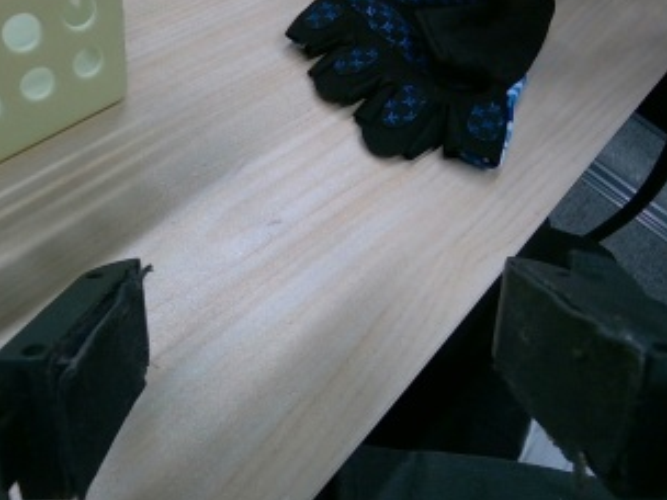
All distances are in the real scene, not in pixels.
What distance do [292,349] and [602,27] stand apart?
0.795 feet

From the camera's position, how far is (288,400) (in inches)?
4.61

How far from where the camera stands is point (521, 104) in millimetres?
205

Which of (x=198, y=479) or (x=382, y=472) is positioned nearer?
(x=198, y=479)

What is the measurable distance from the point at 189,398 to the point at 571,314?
0.270ft

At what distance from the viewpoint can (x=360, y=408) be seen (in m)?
0.121

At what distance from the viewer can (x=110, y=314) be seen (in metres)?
0.073

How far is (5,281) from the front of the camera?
0.110 m

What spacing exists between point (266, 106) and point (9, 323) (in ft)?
0.343

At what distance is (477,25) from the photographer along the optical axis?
19.5cm

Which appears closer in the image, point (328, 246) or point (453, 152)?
point (328, 246)

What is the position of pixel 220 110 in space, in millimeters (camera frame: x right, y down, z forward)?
(-38, -47, 158)

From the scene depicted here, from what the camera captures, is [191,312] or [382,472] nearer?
[191,312]

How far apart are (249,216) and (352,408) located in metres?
0.061

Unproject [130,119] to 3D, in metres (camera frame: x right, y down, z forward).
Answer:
(-0.065, -0.042, 0.145)

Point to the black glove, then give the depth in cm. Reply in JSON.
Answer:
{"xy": [413, 62], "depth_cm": 18.4}

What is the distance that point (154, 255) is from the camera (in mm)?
125

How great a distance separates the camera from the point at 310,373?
0.122 meters
